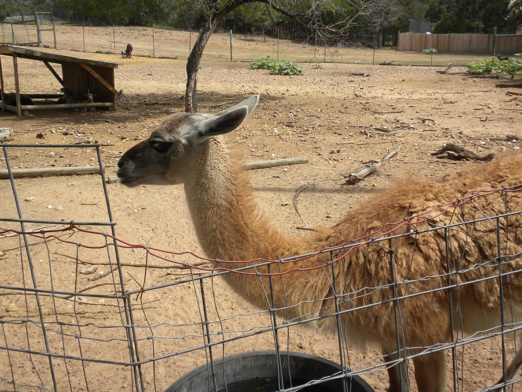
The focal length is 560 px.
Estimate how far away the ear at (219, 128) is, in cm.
162.0
